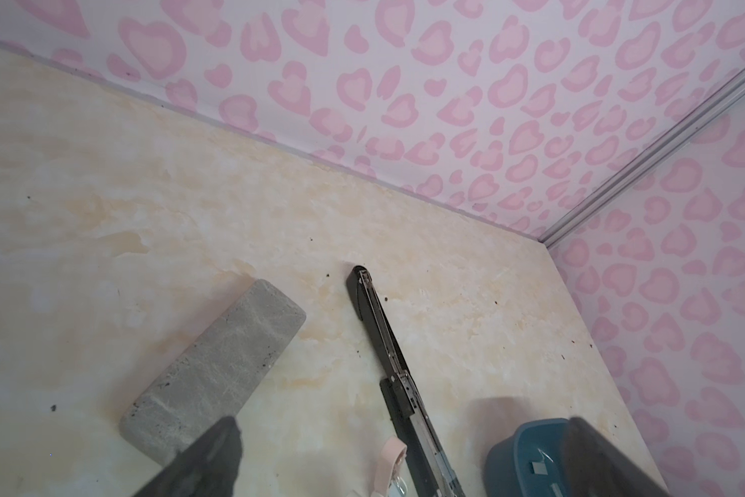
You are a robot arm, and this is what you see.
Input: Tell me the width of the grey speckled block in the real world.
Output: Something like 6.5 centimeters.
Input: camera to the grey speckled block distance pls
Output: It's about 27.8 centimeters away.
